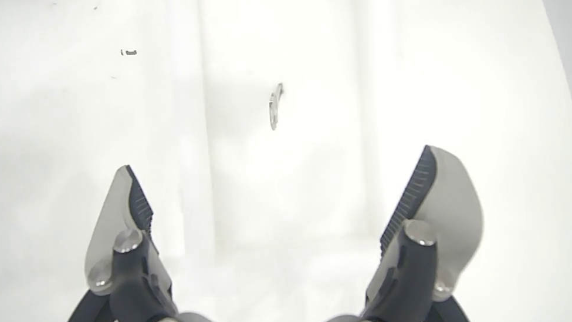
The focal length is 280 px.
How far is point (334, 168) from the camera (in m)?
0.22
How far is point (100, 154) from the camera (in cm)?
21.1
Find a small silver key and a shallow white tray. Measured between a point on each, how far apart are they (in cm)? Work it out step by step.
Small silver key: pixel (276, 108), depth ≈ 21.6 cm
Shallow white tray: pixel (174, 31), depth ≈ 21.3 cm
Gap in the image plane ≈ 9.7 cm
Depth gap = 21.6 - 21.3 = 0.3 cm
Straight-line distance = √(gap in the image plane² + depth gap²) = √(9.7² + 0.3²) = 9.7 cm
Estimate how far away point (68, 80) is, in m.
0.21
